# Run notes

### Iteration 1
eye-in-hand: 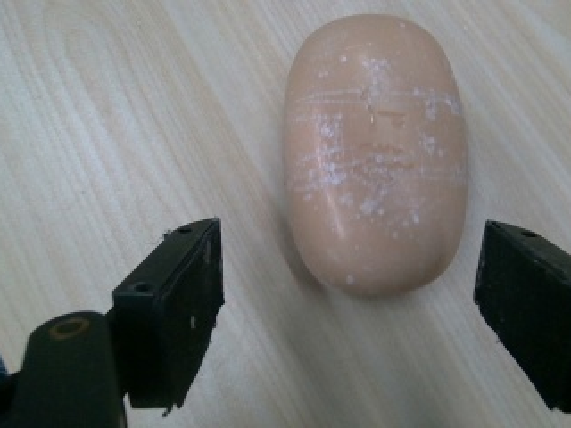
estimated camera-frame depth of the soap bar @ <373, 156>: 11.2 centimetres

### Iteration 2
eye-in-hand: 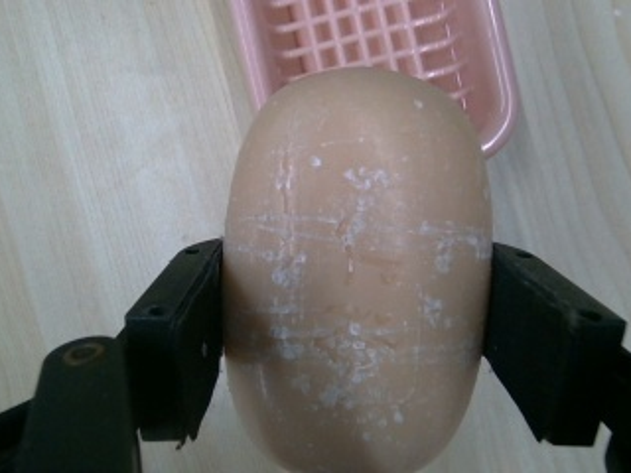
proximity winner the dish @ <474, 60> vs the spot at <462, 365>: The spot at <462, 365>
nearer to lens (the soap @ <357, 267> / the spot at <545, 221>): The soap @ <357, 267>

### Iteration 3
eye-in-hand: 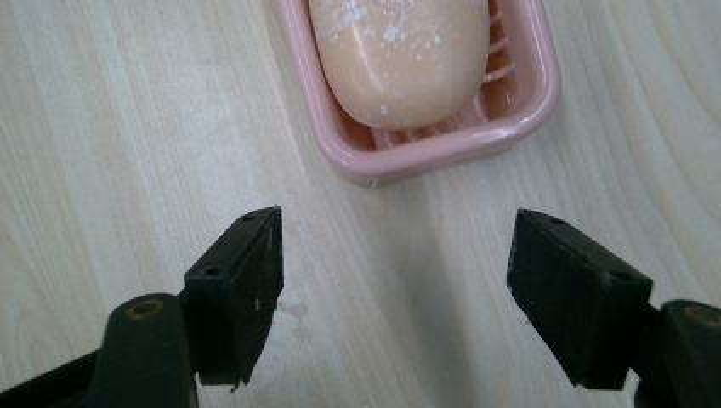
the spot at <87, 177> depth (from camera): 16.3 centimetres
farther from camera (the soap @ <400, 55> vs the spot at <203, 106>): The spot at <203, 106>
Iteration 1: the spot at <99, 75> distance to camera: 14.8 centimetres
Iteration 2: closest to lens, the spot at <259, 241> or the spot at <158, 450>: The spot at <259, 241>
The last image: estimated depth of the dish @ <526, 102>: 12.2 centimetres
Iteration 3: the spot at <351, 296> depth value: 15.5 centimetres
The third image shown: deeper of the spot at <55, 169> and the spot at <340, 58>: The spot at <55, 169>
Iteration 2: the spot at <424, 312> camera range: 7.8 centimetres
